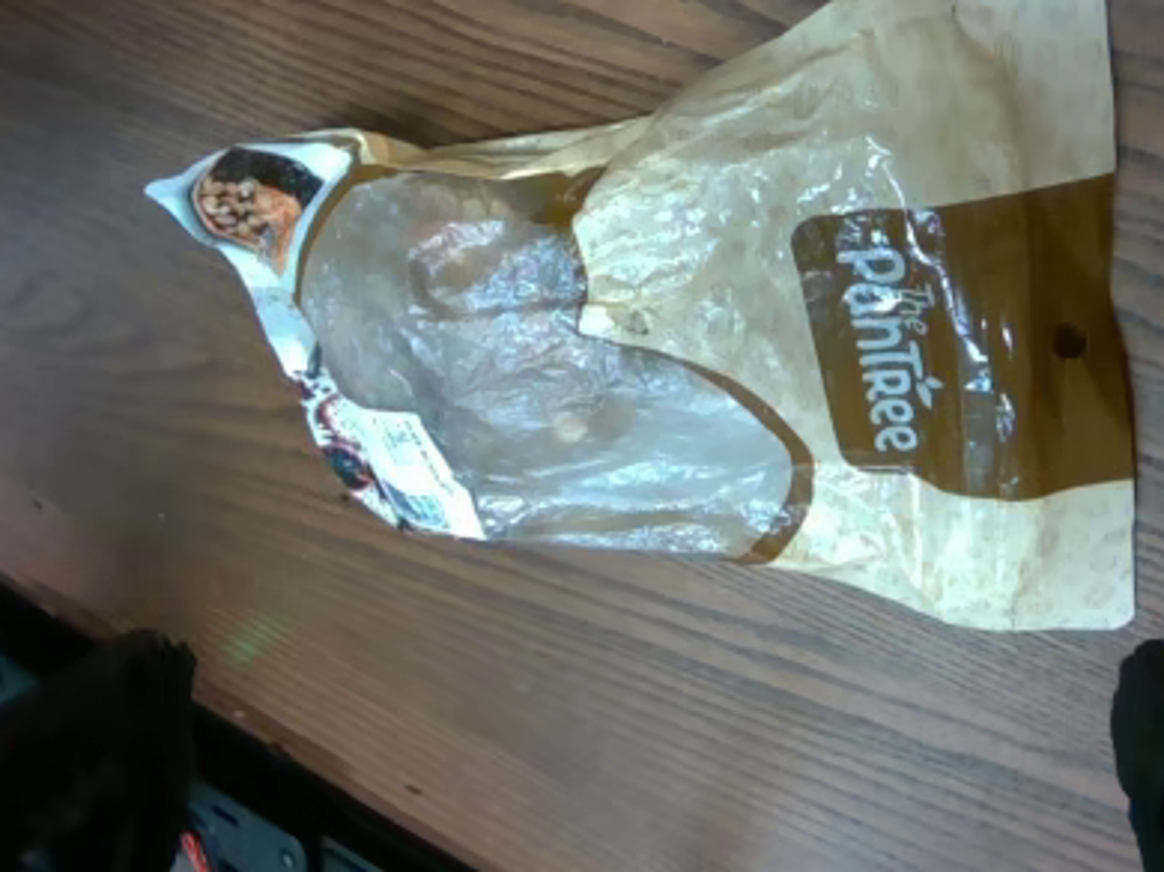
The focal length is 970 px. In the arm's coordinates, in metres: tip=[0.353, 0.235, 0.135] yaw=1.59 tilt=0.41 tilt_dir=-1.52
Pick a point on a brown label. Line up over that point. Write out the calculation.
Brown label: pixel (965, 332)
Spot straight below the gripper: (917, 268)
Error right in the picture ~ 0.011 m
Error up in the picture ~ -0.013 m
Picture right, in the arm's axes = (cos(yaw), sin(yaw)) = (cos(1.59), sin(1.59)) = (-0.019, 1.000)
Picture up, in the arm's axes = (-sin(yaw), cos(yaw)) = (-1.000, -0.019)
Move = error right * picture right + error up * picture up = 0.011 * (-0.019, 1.000) + (-0.013) * (-1.000, -0.019) = (0.013, 0.011) m
Target = tip + move = (0.353, 0.235) + (0.013, 0.011) = (0.366, 0.246) m
Distance to move = sqrt(0.013**2 + 0.011**2) = 0.017 m
Lined up already (within 0.02 m)? 0.017 < 0.02, so yes
